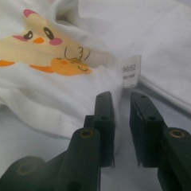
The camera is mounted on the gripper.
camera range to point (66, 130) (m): 0.111
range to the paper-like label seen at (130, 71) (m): 0.117
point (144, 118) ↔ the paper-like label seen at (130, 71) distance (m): 0.052
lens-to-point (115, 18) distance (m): 0.180
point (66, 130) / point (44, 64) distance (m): 0.070
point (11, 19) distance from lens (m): 0.207
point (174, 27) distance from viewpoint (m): 0.159
